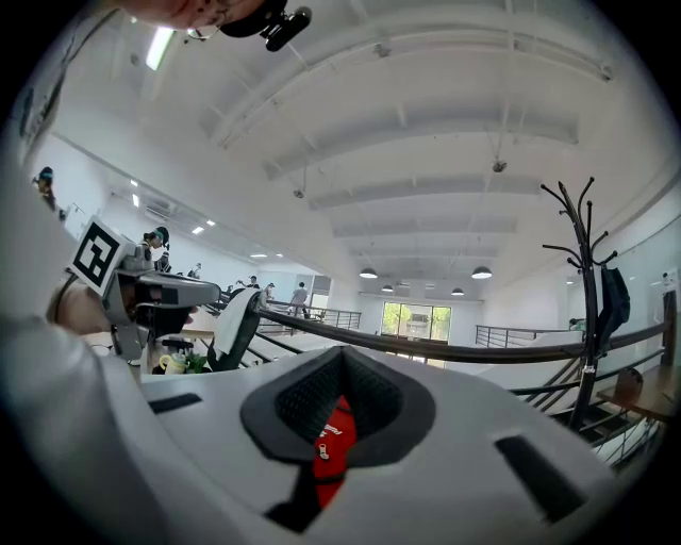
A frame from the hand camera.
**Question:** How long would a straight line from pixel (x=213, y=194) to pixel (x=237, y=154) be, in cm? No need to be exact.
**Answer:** 90 cm

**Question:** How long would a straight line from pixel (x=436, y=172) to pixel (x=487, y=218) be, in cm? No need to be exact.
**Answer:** 207 cm

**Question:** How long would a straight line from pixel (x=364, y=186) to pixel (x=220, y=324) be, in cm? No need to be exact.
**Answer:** 361 cm

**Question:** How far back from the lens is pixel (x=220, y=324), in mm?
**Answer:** 923 mm

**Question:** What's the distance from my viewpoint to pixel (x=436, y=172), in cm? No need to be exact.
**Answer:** 258 cm

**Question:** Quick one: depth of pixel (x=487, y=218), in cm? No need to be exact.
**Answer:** 318 cm

